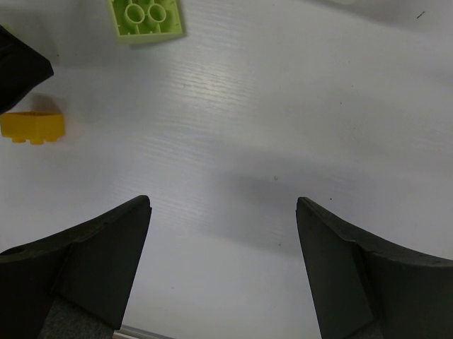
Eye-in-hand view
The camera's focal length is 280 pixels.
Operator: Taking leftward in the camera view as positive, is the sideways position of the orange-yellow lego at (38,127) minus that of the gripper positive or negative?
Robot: Positive
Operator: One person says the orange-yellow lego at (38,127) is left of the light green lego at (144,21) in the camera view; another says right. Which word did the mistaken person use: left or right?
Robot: Right
